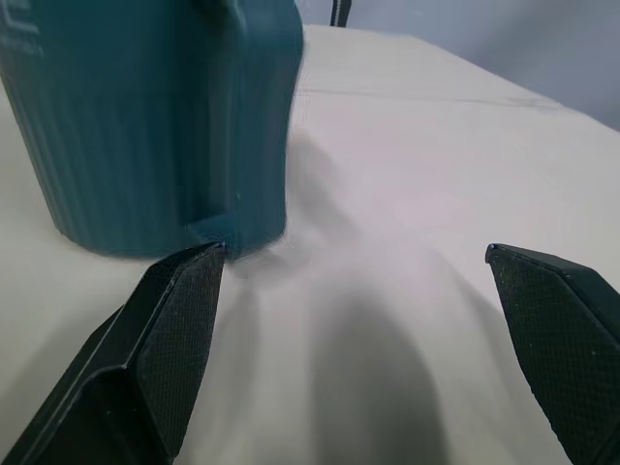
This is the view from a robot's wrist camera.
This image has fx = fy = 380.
The photo places point (346, 210) at a depth of 17.2 cm.
The photo places point (281, 141) at a depth of 10.6 cm.
The photo places point (251, 24) at a depth of 8.4 cm.
The photo places point (412, 351) at a depth of 11.5 cm.
